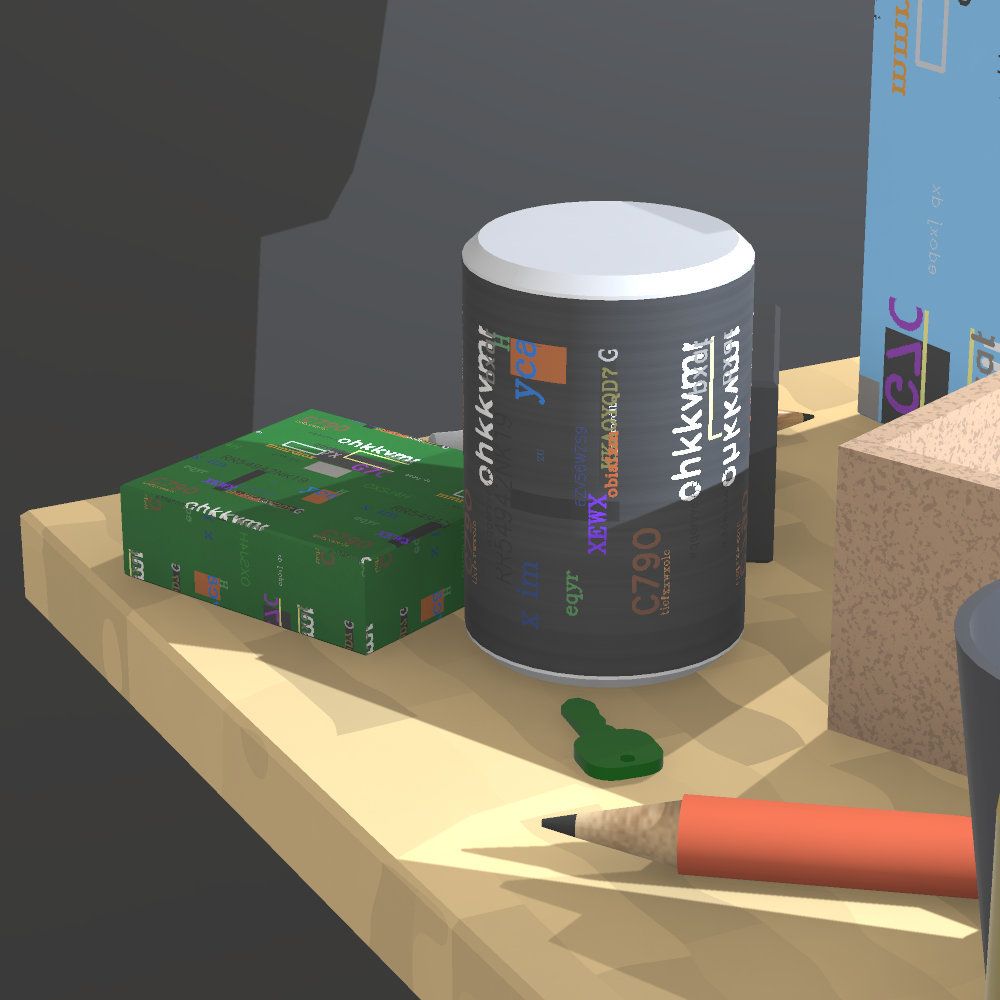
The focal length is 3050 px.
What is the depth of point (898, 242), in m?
0.94
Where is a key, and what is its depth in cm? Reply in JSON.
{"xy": [610, 745], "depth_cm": 74.1}
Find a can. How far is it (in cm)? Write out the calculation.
Pixel: (606, 440)
Edges: (608, 201), (608, 687)
Apparent size = 687 - 201 = 486 px
True size ≈ 12.7 cm
Depth = focal length · true size / apparent size = 3050 · 12.7 / 486 = 79.7 cm
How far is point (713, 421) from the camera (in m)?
0.76
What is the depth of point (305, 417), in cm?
88.9
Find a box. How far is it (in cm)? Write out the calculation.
Pixel: (308, 529)
Edges: (141, 477), (463, 566)
Apparent size = √((463 - 141)² + (566 - 477)²) = 334 px
True size ≈ 9.5 cm
Depth = focal length · true size / apparent size = 3050 · 9.5 / 334 = 86.8 cm
